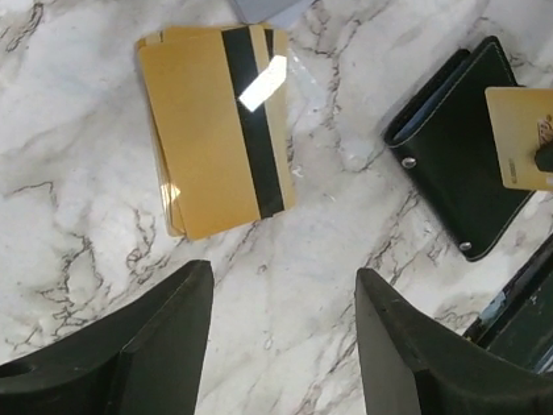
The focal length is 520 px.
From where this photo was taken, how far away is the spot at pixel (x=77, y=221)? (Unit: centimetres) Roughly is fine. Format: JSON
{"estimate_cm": 22}
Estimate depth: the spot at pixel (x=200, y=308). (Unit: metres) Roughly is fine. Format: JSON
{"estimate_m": 0.14}
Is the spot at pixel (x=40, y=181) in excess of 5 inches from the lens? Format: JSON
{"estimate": true}
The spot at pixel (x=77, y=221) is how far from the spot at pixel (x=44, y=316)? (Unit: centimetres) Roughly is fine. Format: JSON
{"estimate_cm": 4}
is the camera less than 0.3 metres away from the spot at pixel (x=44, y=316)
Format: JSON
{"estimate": true}
